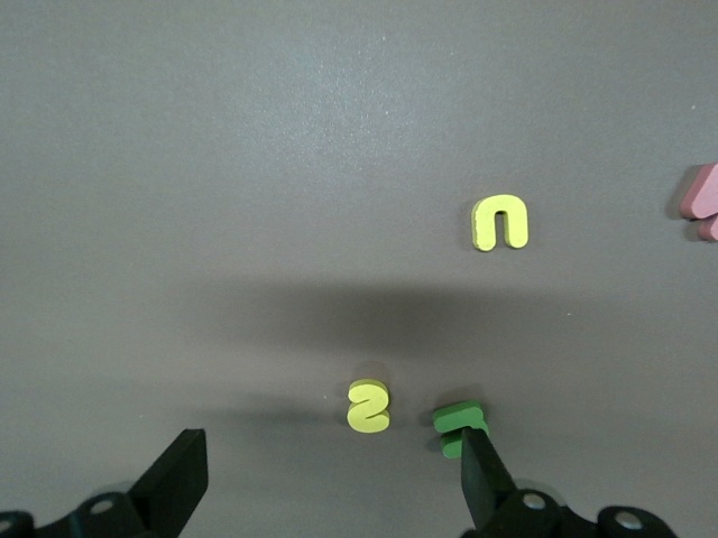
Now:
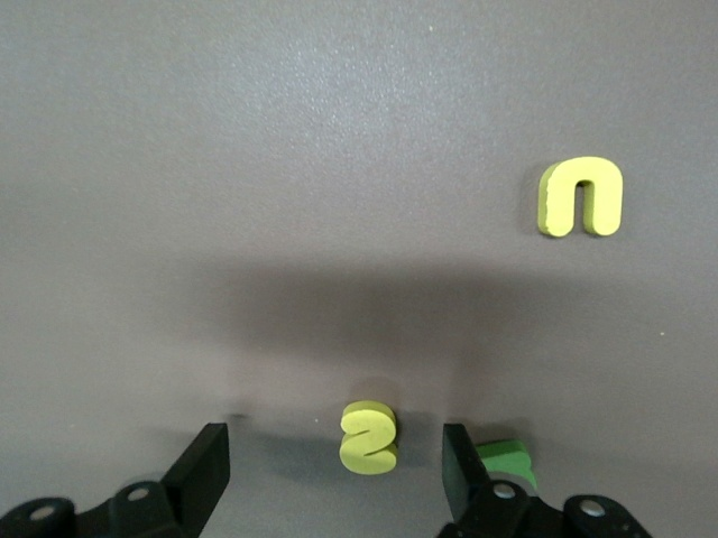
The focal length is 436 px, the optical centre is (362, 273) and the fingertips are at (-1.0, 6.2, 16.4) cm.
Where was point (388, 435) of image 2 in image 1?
[383, 402]
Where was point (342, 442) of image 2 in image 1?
[349, 409]
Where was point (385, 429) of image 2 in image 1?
[380, 398]
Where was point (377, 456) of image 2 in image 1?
[375, 419]
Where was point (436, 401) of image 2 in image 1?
[416, 376]
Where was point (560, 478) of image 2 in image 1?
[507, 425]
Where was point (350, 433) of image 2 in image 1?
[355, 402]
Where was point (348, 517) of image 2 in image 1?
[356, 468]
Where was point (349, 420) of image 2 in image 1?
[354, 393]
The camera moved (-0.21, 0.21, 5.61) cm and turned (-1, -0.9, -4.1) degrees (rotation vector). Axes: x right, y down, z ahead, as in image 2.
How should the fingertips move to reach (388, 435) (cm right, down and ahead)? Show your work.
Match in image 1: (383, 402)
Lens distortion: small
Corrected for the turn = (383, 402) rotated by (1, 0.9, 4.1) degrees = (381, 395)
Disparity in y = 395 - 435 = -40 px
Pixels from centre = 395 - 273 = 122 px
Depth = (focal length · move down - pixels from centre · move ahead) / disparity = (436 · 0.21 - 122 · 5.61) / (-40) = (91.56 - 684.42) / (-40) = -592.86 / (-40) = 14.8 cm
Right of the camera = (x - centre x) · depth / focal length = (388 - 362) · 14.8 / 436 = 0.9 cm
Down from the camera = (y - centre y) · depth / focal length = (435 - 273) · 14.8 / 436 = 5.5 cm
Offset = (right, down, depth) - fingertips = (0.9, 5.5, 14.8) - (-1.0, 6.2, 16.4) = (1.9, -0.7, -1.6) cm
Would closing now pinch that exact spot? yes
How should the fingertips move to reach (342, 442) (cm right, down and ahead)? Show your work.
Match in image 1: (349, 409)
Lens distortion: small
Corrected for the turn = (349, 409) rotated by (1, 0.9, 4.1) degrees = (347, 400)
Disparity in y = 400 - 442 = -42 px
Pixels from centre = 400 - 273 = 127 px
Depth = (focal length · move down - pixels from centre · move ahead) / disparity = (436 · 0.21 - 127 · 5.61) / (-42) = (91.56 - 712.47) / (-42) = -620.91 / (-42) = 14.8 cm
Right of the camera = (x - centre x) · depth / focal length = (342 - 362) · 14.8 / 436 = -0.7 cm
Down from the camera = (y - centre y) · depth / focal length = (442 - 273) · 14.8 / 436 = 5.7 cm
Offset = (right, down, depth) - fingertips = (-0.7, 5.7, 14.8) - (-1.0, 6.2, 16.4) = (0.3, -0.5, -1.6) cm
Would closing now pinch that exact spot? yes
